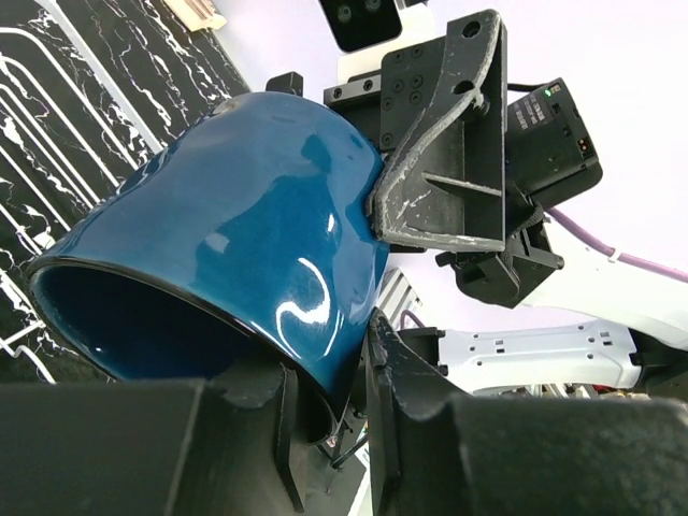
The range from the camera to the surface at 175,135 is 52.3cm.
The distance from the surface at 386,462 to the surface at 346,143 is 9.0cm.
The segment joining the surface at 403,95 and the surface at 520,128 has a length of 8.3cm.
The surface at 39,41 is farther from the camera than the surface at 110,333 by 30.1cm.
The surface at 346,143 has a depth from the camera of 12.8cm.
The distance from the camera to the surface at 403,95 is 20.4cm.
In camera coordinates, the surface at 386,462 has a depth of 7.4cm.
